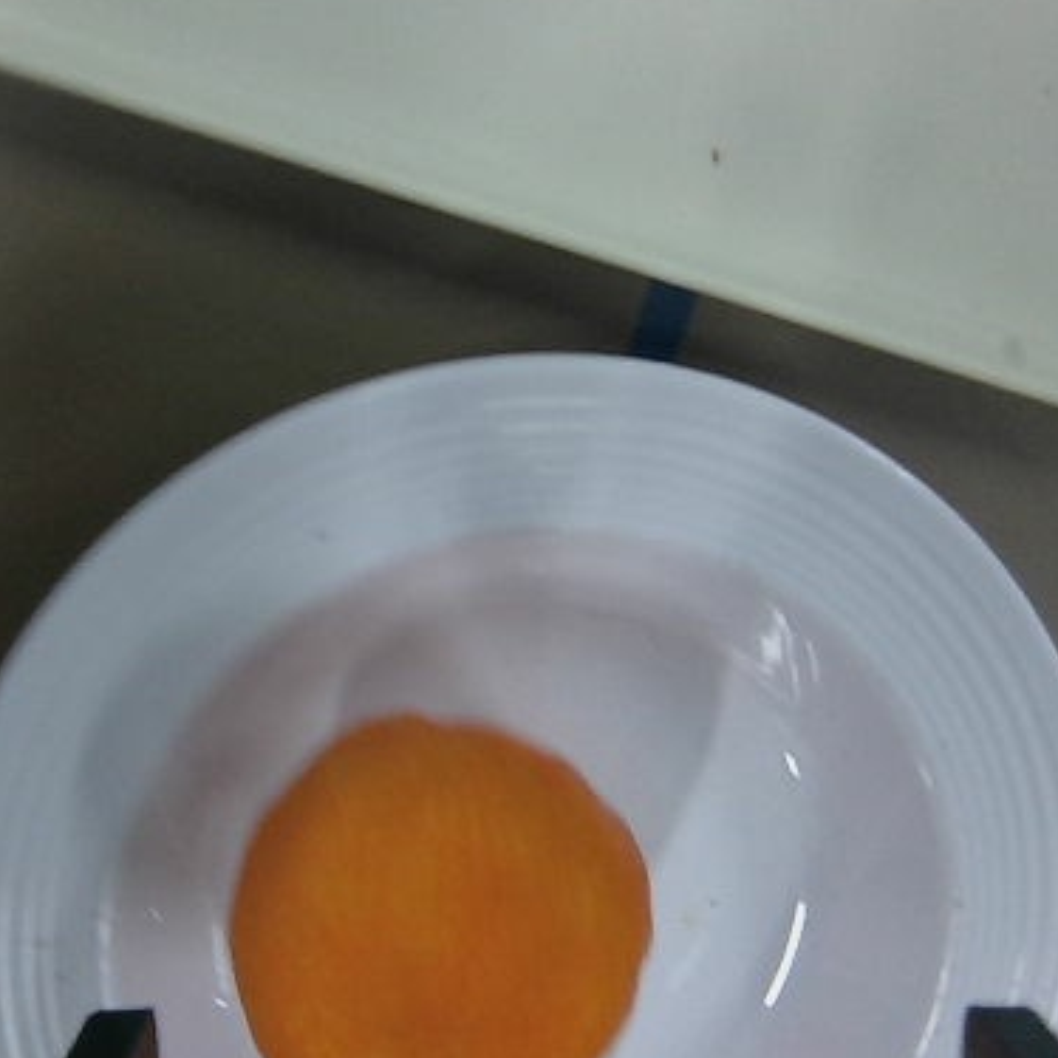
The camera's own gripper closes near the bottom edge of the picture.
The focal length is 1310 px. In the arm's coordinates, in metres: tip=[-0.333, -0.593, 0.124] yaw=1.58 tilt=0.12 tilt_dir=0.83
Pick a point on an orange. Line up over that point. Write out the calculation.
Orange: at (454, 1050)
Spot straight below the gripper: (455, 742)
Offset right in the image ≈ -0.005 m
Offset up in the image ≈ -0.039 m
Image right, in the arm's axes = (cos(yaw), sin(yaw)) = (cos(1.58), sin(1.58)) = (-0.009, 1.000)
Image up, in the arm's axes = (-sin(yaw), cos(yaw)) = (-1.000, -0.009)
Move = offset right × image right + offset up × image up = -0.005 × (-0.009, 1.000) + (-0.039) × (-1.000, -0.009) = (0.039, -0.005) m
New position = tip + move = (-0.333, -0.593) + (0.039, -0.005) = (-0.294, -0.598) m
Length of the move = √(0.039² + (-0.005)²) = 0.039 m
Lined up already (within 0.02 m)? 0.039 ≥ 0.02, so no
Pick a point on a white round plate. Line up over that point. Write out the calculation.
White round plate: at (643, 567)
Spot straight below the gripper: (455, 742)
Offset right in the image ≈ 0.035 m
Offset up in the image ≈ 0.040 m
Image right, in the arm's axes = (cos(yaw), sin(yaw)) = (cos(1.58), sin(1.58)) = (-0.009, 1.000)
Image up, in the arm's axes = (-sin(yaw), cos(yaw)) = (-1.000, -0.009)
Move = offset right × image right + offset up × image up = 0.035 × (-0.009, 1.000) + 0.040 × (-1.000, -0.009) = (-0.040, 0.035) m
New position = tip + move = (-0.333, -0.593) + (-0.040, 0.035) = (-0.373, -0.558) m
Length of the move = √((-0.040)² + 0.035²) = 0.053 m
Lined up already (within 0.02 m)? 0.053 ≥ 0.02, so no
